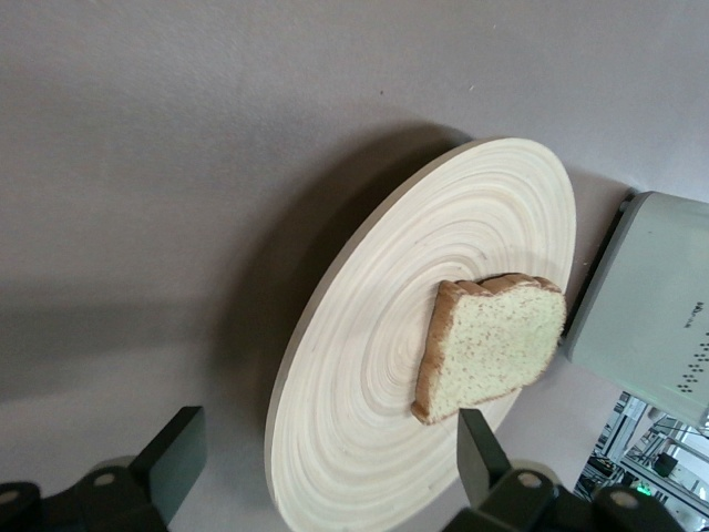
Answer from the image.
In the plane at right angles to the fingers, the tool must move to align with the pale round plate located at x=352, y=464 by 1 centimeter to the right and 8 centimeters down.
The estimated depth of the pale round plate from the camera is 28 centimeters.
